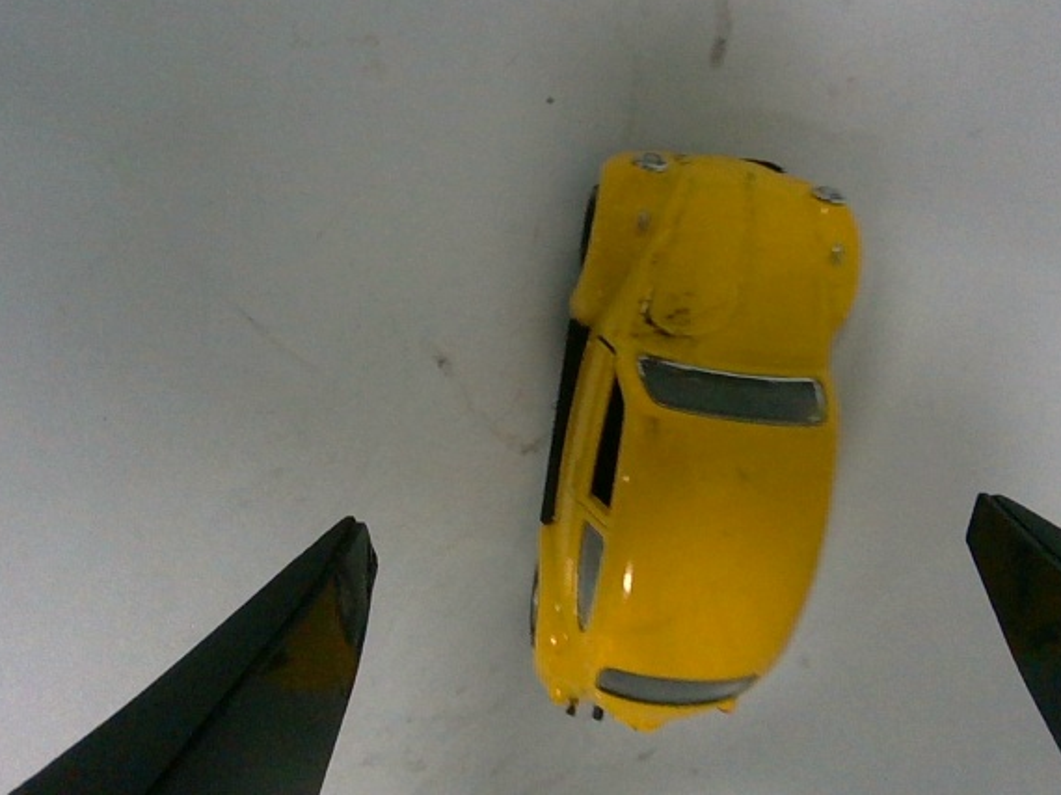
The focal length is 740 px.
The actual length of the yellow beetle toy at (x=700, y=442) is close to 9 cm.
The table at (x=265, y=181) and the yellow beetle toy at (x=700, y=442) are 9 cm apart.
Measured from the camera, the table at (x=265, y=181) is 13 cm away.
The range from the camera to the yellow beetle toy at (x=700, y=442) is 10 cm.
